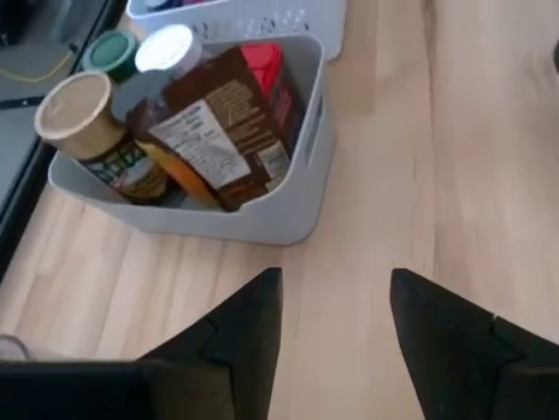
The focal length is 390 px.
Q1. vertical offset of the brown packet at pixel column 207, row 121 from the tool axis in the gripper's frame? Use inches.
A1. 1.2 up

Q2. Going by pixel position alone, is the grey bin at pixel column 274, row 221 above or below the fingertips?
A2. Above.

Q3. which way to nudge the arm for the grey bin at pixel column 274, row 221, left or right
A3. left

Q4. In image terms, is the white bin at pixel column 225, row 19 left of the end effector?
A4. Yes.

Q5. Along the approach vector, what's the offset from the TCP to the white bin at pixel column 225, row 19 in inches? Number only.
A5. 10.8

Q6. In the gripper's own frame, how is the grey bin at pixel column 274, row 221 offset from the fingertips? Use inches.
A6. 1.2 left, 1.3 down, 5.7 forward

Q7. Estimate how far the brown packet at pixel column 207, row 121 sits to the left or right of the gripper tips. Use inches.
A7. 2.7 left

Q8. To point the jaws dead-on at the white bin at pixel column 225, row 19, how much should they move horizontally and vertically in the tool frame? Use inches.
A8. 3.0 left, 4.1 up

